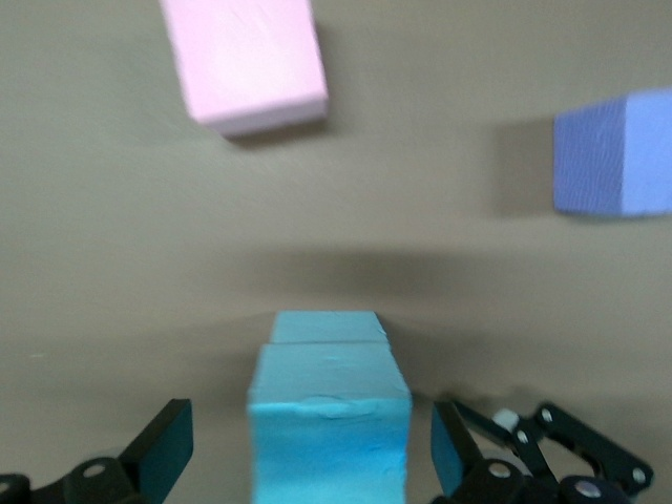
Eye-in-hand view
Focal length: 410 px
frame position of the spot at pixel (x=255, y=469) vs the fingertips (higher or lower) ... lower
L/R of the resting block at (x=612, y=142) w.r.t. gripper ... right
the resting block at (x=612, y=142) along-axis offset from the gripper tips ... 2.0 inches
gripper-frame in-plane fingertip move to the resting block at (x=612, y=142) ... right: 5.9 inches / up: 4.6 inches
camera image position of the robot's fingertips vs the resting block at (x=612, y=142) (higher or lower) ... lower
